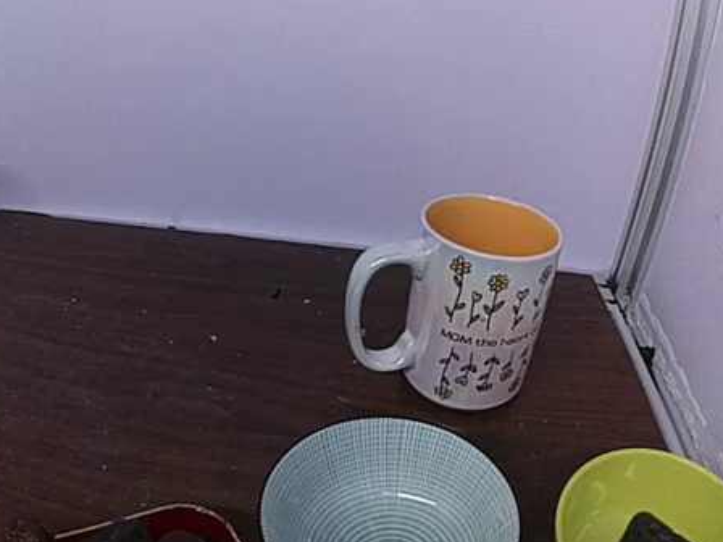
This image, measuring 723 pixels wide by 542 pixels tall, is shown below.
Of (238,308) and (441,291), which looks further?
(238,308)

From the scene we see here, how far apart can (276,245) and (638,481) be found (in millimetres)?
381

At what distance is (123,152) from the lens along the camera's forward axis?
1.758ft

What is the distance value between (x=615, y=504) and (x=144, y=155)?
20.50 inches

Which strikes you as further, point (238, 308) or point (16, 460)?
point (238, 308)

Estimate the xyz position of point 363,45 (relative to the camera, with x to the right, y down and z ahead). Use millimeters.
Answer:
(2, -202, 465)

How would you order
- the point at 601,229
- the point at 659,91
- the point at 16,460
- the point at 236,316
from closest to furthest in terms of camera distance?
1. the point at 16,460
2. the point at 236,316
3. the point at 659,91
4. the point at 601,229

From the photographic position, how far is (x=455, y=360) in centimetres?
32.2

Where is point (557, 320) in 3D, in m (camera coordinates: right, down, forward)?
(0.167, 0.042, 0.447)

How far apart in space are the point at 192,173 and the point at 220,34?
14.5 centimetres

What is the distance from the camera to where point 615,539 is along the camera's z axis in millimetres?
244

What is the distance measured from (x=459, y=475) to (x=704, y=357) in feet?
0.906

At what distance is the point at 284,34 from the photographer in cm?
46.6

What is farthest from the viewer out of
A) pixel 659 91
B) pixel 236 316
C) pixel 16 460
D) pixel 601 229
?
pixel 601 229

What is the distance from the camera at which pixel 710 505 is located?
225mm

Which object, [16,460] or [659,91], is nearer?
[16,460]

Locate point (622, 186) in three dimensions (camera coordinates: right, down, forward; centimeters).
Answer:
(25.9, -8.4, 49.9)

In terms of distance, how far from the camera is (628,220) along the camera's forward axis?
0.513 m

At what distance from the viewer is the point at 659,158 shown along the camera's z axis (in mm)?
466

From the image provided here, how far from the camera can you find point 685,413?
15.65 inches

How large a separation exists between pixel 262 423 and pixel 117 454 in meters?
0.092

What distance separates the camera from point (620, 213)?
1.682ft

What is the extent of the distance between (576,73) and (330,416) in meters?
0.368
